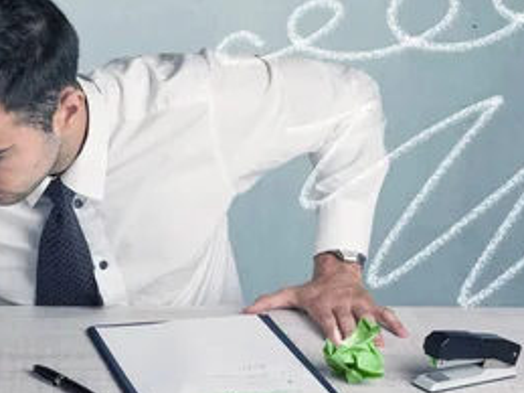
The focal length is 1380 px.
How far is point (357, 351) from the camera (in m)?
1.613
